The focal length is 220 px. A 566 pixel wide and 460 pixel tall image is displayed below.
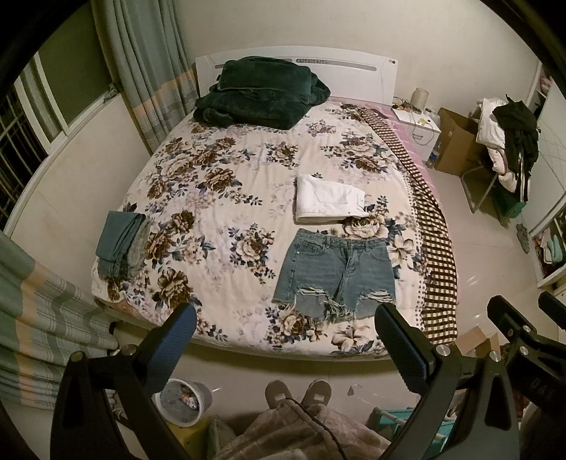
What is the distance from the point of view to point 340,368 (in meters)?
1.08

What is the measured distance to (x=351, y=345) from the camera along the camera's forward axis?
732 millimetres

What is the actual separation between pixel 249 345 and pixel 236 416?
2.147 ft

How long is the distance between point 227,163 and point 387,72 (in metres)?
1.78

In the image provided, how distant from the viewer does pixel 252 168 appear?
1.17 meters

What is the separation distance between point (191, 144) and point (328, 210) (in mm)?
1079

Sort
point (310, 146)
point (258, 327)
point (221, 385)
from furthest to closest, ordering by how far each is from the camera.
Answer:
1. point (310, 146)
2. point (221, 385)
3. point (258, 327)

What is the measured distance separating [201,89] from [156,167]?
1276 millimetres

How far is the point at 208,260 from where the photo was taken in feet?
2.92

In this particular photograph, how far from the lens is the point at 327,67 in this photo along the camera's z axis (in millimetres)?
1516

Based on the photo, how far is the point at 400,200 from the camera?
40.03 inches

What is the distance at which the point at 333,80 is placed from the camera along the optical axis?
161.5 centimetres

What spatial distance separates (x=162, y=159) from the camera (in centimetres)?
125.5

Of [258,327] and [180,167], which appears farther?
[180,167]

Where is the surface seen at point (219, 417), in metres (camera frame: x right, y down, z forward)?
(-0.381, 1.040, 0.921)

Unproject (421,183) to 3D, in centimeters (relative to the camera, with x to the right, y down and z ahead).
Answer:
(81.5, -33.7, 107.0)

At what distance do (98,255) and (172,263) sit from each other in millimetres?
429

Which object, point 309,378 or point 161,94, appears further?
point 161,94

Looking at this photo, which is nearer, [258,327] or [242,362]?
[258,327]

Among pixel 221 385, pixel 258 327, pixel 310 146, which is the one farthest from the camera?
pixel 310 146

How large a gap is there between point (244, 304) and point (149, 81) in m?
1.79

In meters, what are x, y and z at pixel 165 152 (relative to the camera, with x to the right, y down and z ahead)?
(-0.850, -0.630, 1.297)

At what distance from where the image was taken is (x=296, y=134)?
1341 millimetres
